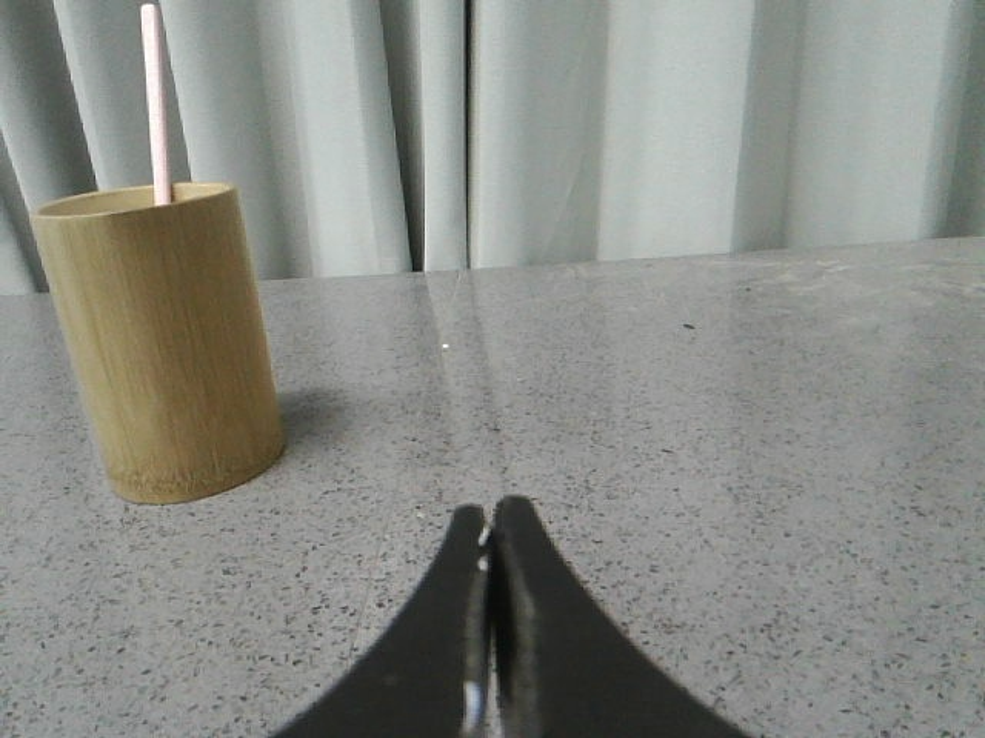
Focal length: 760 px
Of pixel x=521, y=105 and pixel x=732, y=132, pixel x=732, y=132 is lower.
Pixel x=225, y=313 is 8.0 cm above the table.
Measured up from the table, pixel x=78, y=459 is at 0.0 cm.
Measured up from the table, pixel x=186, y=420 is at 3.9 cm.
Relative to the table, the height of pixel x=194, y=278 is 9.8 cm.
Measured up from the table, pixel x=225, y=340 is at 6.9 cm.
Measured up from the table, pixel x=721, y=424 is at 0.0 cm.
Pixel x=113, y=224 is 12.4 cm above the table.
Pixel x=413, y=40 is 19.3 cm above the table.
